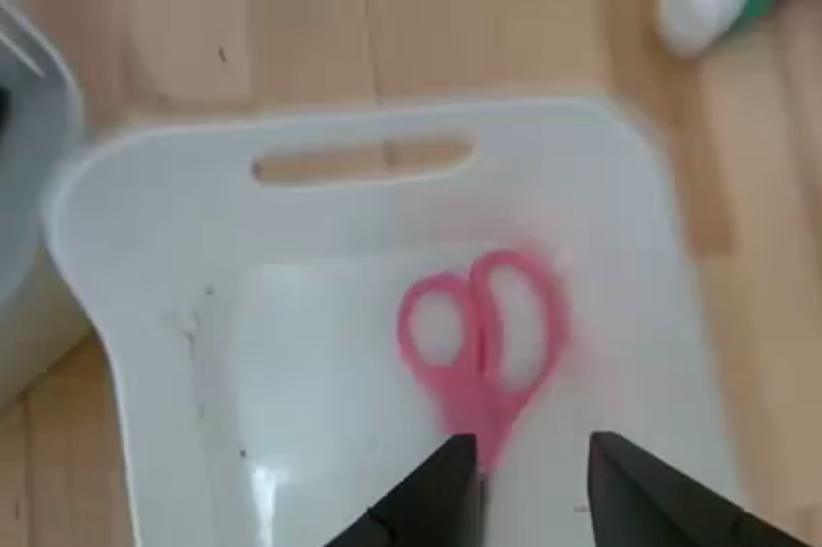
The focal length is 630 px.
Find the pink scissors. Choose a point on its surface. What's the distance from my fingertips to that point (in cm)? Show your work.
Where the fingertips would meet: at (543, 465), depth ≈ 11.0 cm
Pink scissors: at (483, 406), depth ≈ 20.7 cm
Forward = object depth - fingertip depth = 20.7 - 11.0 = 9.7 cm
Right of the fingertips ≈ -1.0 cm
Down from the fingertips ≈ -0.2 cm
Distance = √(forward² + right² + down²) = √(9.7² + (-1.0)² + (-0.2)²) = 9.8 cm
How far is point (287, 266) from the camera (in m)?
0.205
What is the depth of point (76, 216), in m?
0.135
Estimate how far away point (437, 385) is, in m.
0.204
